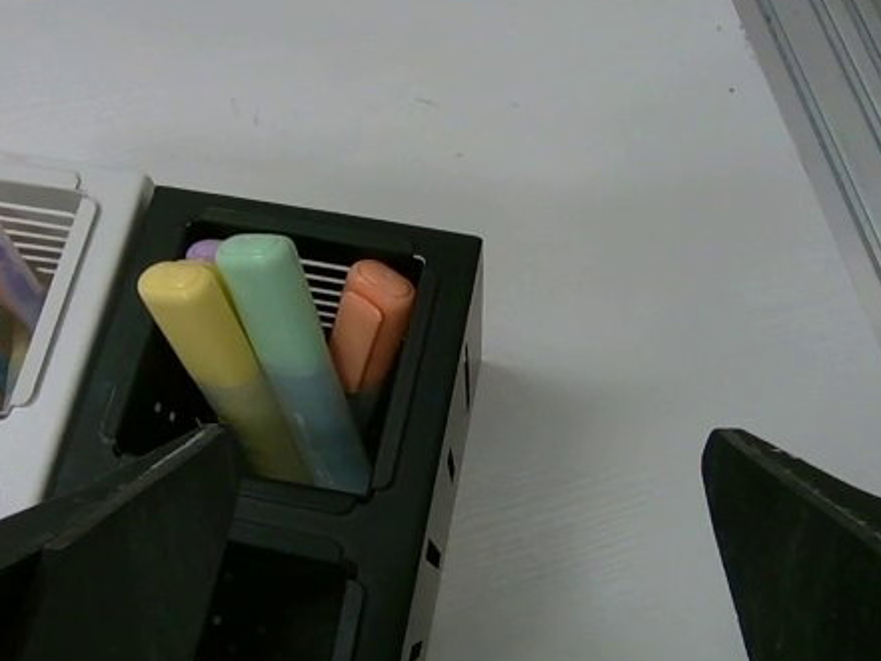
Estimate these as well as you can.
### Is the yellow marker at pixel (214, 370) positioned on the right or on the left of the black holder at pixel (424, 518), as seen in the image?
Left

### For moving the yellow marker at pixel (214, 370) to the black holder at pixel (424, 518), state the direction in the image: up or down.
Down

